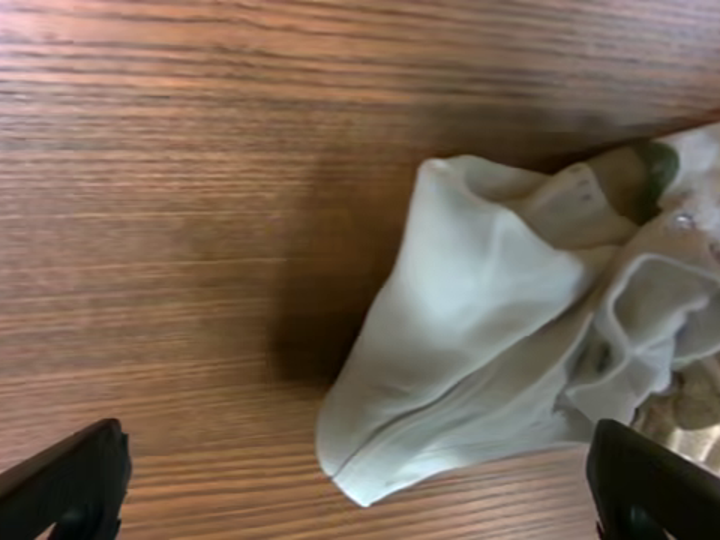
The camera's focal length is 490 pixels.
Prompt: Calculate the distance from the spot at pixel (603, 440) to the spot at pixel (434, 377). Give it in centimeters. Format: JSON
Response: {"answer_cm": 5.1}

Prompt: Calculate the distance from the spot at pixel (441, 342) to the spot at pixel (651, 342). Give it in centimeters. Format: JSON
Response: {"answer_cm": 6.3}

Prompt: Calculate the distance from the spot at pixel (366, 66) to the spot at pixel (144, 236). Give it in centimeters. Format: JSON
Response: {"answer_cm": 7.4}

